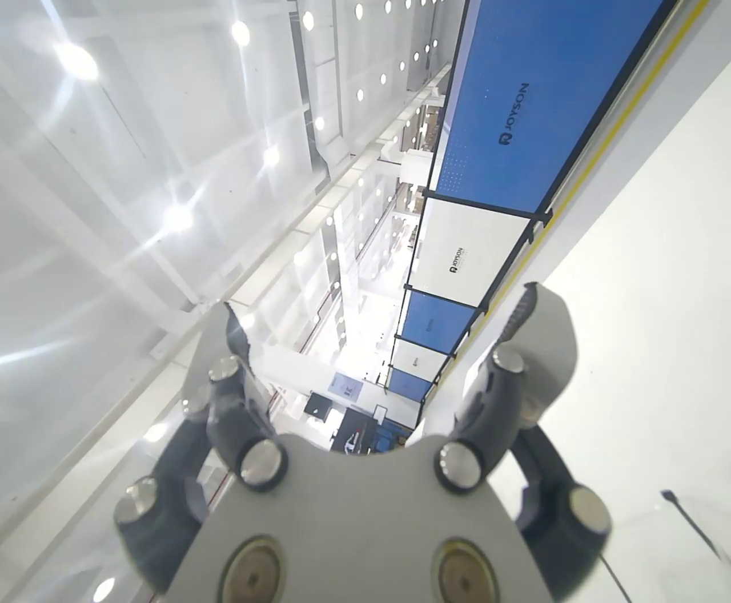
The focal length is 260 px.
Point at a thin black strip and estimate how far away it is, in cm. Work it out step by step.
Position in the image: (455, 200)
Endpoints: (423, 192), (543, 218)
Size in the image = √((543 − 423)² + (218 − 192)²) = 123 px
Physical size ≈ 111.4 cm
Depth = focal length × physical size ÷ size in the image = 260 × 111.4 ÷ 123 = 235.5 cm
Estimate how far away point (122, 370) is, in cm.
306.6
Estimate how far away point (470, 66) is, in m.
1.47
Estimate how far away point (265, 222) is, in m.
4.12
